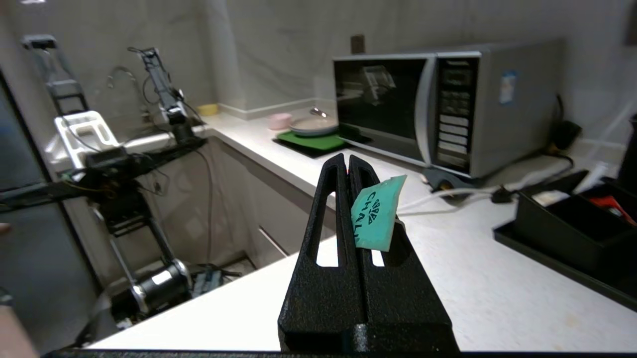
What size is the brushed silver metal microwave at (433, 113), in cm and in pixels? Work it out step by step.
Physical span ~ 56.3 cm
Endpoints: (339, 120), (554, 105)
Apparent span = sqrt((554 - 339)**2 + (120 - 105)**2) = 216 px
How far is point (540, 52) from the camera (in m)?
0.696
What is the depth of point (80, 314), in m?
1.454
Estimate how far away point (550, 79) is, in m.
0.756
